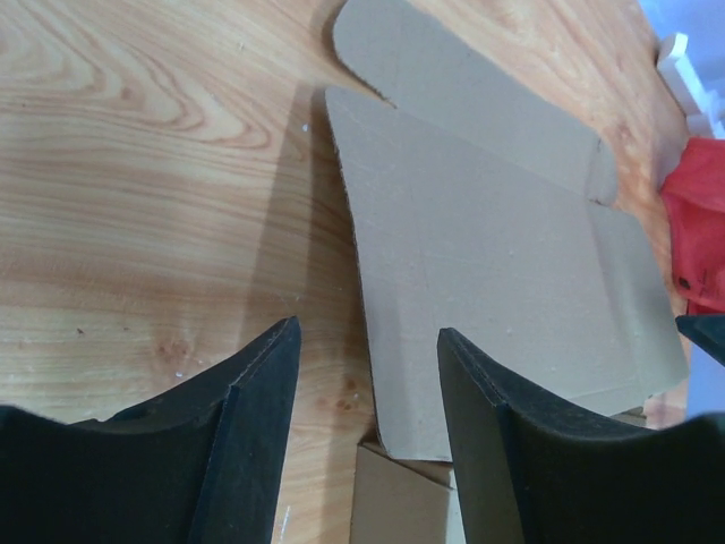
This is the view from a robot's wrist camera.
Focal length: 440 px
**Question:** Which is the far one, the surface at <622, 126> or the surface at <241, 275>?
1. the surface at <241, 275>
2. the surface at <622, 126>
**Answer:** 2. the surface at <622, 126>

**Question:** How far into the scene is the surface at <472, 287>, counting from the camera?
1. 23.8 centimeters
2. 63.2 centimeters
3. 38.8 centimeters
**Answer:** 1. 23.8 centimeters

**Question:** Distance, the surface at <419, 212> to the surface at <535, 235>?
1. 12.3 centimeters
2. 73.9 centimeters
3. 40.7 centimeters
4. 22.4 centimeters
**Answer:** 1. 12.3 centimeters

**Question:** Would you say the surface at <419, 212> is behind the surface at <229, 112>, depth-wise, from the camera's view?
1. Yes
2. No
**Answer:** 1. Yes

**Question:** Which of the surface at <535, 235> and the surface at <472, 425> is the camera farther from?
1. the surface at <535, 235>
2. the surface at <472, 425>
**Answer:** 1. the surface at <535, 235>

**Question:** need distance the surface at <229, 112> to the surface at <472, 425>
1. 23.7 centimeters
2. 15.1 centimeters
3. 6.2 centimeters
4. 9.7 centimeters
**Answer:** 2. 15.1 centimeters

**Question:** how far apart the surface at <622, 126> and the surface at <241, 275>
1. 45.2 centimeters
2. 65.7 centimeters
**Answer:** 1. 45.2 centimeters

